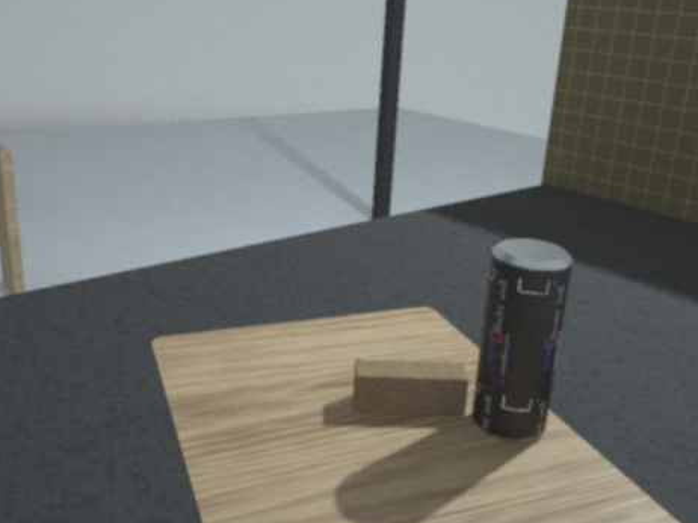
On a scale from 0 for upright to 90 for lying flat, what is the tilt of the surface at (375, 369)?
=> 89 deg
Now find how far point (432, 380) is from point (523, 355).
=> 0.074 metres
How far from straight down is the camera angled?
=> 70 deg
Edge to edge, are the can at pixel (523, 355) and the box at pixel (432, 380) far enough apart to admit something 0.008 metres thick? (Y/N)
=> N
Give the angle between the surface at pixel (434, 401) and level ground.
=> 90 deg
